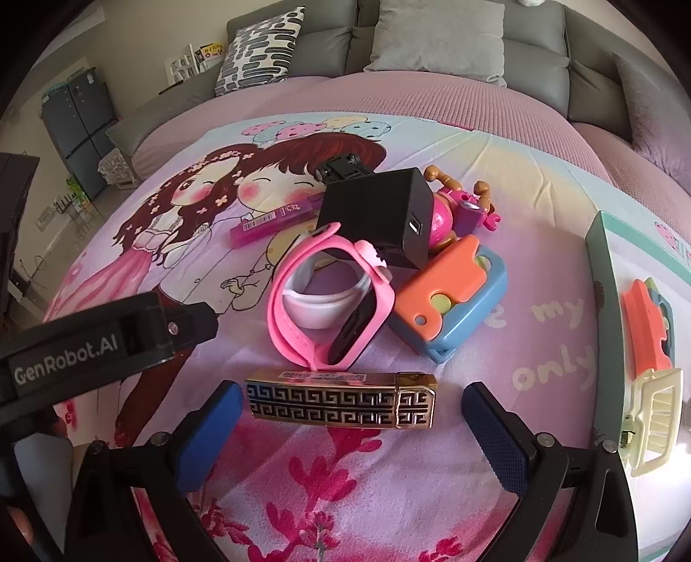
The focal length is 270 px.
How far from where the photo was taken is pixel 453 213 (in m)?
0.149

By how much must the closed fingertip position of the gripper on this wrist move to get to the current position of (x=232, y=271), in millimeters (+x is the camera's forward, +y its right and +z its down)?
(41, -83, -60)

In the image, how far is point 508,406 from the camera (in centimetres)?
10.5

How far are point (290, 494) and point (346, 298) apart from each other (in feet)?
0.310

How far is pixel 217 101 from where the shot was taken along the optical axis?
0.693m

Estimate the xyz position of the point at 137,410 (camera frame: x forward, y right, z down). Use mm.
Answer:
(120, -136, 67)

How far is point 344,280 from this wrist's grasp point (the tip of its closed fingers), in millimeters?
57

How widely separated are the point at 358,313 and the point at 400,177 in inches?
2.50

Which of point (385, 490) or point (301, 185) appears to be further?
point (301, 185)

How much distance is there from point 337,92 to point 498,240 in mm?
501

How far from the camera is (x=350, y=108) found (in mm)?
354

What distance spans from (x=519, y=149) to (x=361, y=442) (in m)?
0.331

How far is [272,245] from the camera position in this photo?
0.593 feet

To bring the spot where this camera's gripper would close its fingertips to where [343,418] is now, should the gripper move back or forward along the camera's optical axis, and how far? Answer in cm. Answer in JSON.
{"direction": "back", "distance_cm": 2.8}

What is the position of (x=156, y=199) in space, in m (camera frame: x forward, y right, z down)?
(0.251, -0.246, -0.135)

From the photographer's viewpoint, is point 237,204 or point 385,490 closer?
point 385,490

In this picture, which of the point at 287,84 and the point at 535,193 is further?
the point at 287,84

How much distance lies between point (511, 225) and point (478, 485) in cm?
16.7

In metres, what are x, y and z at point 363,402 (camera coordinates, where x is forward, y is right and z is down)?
(0.100, 0.005, 0.038)

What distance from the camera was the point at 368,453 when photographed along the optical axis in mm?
103

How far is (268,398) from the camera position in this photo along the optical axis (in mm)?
106

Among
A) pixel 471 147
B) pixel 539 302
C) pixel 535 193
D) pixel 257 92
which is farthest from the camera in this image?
pixel 257 92

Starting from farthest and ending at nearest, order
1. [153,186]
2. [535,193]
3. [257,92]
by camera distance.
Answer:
[257,92] → [153,186] → [535,193]

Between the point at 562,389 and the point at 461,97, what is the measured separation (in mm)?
503

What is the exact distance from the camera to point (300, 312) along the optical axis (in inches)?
4.66

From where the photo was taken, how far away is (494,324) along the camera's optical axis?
128mm

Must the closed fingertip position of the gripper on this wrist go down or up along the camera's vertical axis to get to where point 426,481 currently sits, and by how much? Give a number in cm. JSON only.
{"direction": "down", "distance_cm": 4.0}
